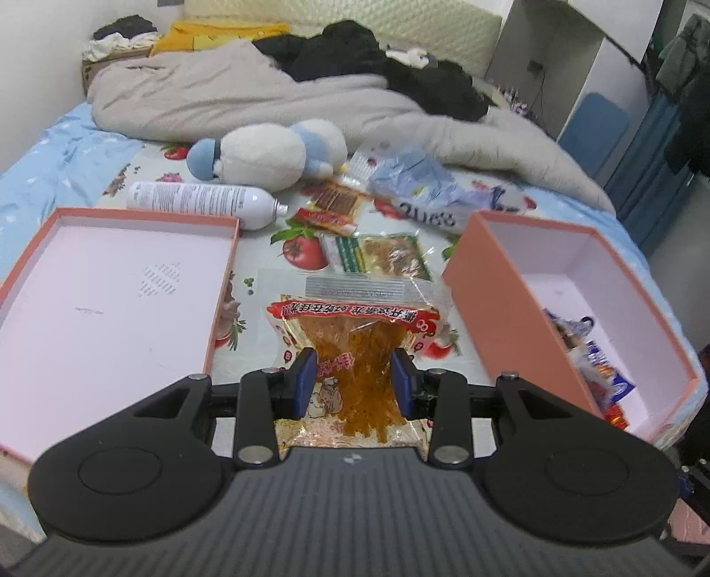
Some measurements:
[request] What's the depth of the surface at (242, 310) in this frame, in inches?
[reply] 14.4 inches.
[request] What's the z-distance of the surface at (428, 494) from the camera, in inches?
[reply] 1.9 inches.
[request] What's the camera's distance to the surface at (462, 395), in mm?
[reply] 86 millimetres.
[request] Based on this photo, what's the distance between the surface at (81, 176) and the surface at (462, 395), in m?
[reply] 0.694 metres.
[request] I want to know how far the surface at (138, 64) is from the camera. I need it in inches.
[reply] 29.5 inches.
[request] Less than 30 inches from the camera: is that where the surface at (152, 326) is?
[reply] Yep.
